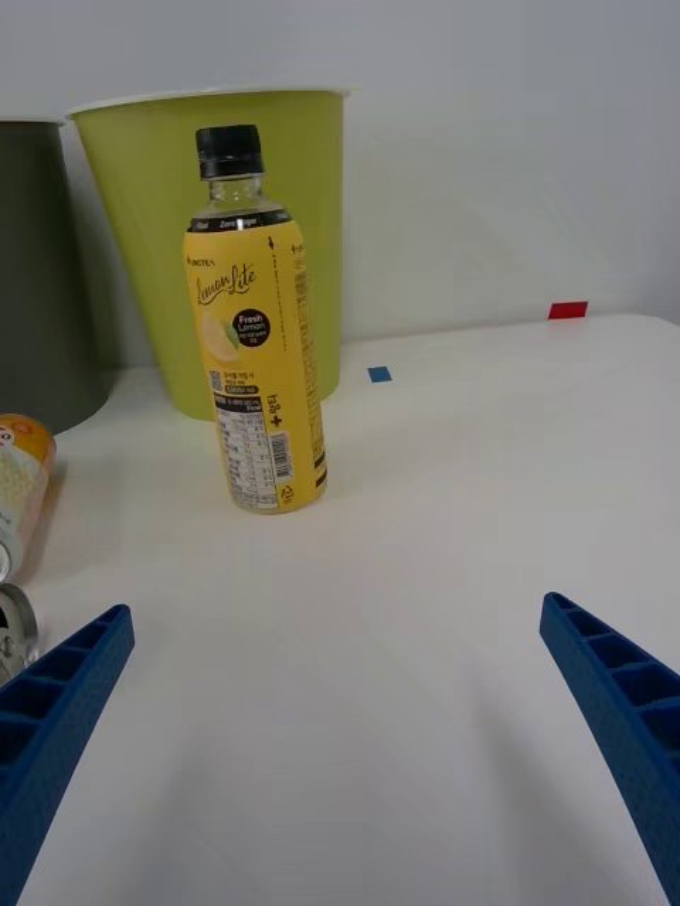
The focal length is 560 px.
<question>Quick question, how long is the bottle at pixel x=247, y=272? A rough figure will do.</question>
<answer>20 centimeters.</answer>
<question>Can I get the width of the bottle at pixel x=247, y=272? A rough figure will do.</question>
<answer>6 centimeters.</answer>
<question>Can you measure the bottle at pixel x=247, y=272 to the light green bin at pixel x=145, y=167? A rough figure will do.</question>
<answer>16 centimeters.</answer>
